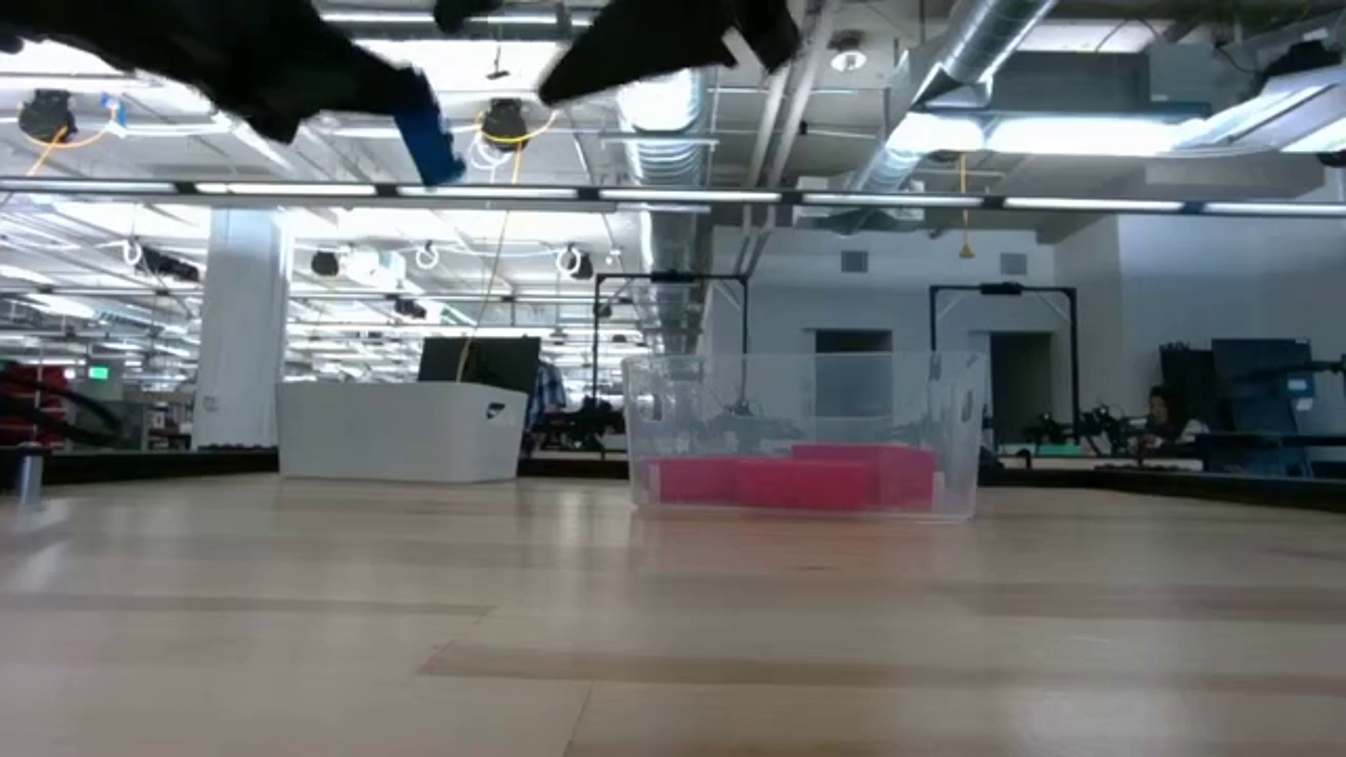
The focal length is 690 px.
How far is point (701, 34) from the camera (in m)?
0.26
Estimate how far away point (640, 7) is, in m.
0.27
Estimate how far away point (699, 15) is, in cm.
26.1
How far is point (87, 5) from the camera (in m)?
0.30
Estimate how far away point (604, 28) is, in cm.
27.2
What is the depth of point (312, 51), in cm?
33.4
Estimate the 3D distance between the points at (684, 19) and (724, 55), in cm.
2.1
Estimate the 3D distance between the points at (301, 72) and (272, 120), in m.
0.09
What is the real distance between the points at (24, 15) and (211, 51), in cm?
11.1
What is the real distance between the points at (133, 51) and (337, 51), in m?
0.09
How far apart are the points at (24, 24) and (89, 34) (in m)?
0.04
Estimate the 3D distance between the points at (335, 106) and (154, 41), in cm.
8.0
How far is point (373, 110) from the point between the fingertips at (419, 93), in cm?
2.9
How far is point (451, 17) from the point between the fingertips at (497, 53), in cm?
3.4
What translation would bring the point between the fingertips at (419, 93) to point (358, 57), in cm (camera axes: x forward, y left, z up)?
-3.1, 1.9, 0.5
